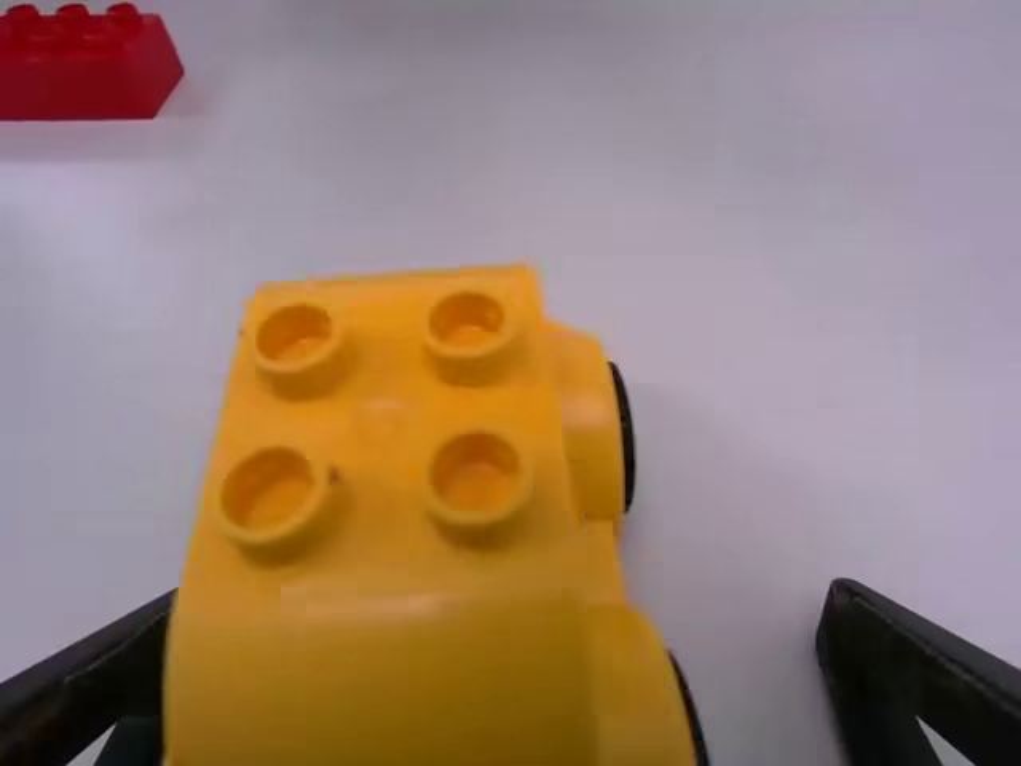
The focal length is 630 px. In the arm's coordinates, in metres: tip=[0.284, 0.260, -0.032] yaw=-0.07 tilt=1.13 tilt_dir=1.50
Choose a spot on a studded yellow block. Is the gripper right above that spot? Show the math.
Studded yellow block: at (402, 591)
Going straight down, the gripper lands at: (517, 619)
Offset right in the picture ≈ -0.010 m
Offset up in the picture ≈ -0.011 m (measured in the arm's xy plane; from this camera angle, the point appears above the landing spot)
Picture right, in the arm's axes = (cos(yaw), sin(yaw)) = (cos(-0.07), sin(-0.07)) = (0.998, -0.070)
Picture up, in the arm's axes = (-sin(yaw), cos(yaw)) = (0.070, 0.998)
Move = offset right × picture right + offset up × picture up = -0.010 × (0.998, -0.070) + (-0.011) × (0.070, 0.998) = (-0.011, -0.010) m
Goal = tip + move = (0.284, 0.260) + (-0.011, -0.010) = (0.273, 0.250) m
Length of the move = √((-0.011)² + (-0.010)²) = 0.015 m
Lined up (within 0.02 m)? 0.015 < 0.02, so yes
